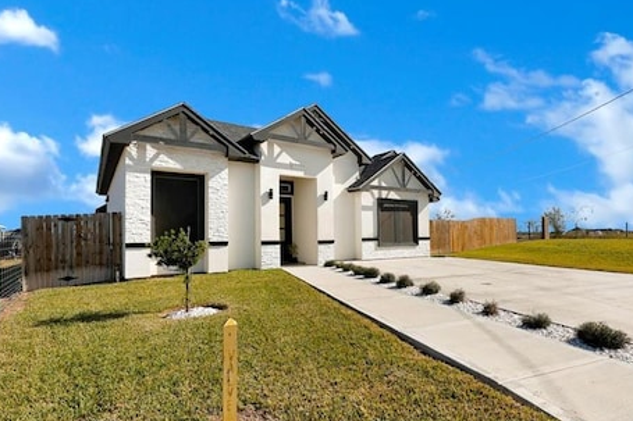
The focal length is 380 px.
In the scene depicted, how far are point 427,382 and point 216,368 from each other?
2409 millimetres

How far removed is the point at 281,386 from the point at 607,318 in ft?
18.0

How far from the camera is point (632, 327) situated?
206 inches

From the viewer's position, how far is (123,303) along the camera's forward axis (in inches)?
335

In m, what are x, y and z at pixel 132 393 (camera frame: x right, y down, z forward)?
(-1.80, 1.85, 4.02)

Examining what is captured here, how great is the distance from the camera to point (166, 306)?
8.11m

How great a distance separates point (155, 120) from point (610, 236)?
29.4 metres

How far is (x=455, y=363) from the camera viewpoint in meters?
4.21

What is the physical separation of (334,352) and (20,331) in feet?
17.2

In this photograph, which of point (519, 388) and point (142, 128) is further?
point (142, 128)

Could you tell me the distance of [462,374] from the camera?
3929 millimetres

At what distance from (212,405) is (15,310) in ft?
22.8

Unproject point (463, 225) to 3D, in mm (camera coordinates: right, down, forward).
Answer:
(9036, 959, 22098)

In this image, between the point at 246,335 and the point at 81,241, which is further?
the point at 81,241

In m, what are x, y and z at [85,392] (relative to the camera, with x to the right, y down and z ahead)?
(-2.32, 1.87, 4.15)

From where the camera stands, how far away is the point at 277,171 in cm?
1471

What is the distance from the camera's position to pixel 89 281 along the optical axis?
39.4ft

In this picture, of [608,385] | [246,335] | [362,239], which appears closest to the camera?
[608,385]

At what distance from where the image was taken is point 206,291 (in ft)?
31.4

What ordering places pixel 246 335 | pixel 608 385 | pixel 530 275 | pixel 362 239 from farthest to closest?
pixel 362 239
pixel 530 275
pixel 246 335
pixel 608 385

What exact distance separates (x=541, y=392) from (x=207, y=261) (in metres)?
11.3

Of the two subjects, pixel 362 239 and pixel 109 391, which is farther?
pixel 362 239

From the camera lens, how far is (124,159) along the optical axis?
478 inches
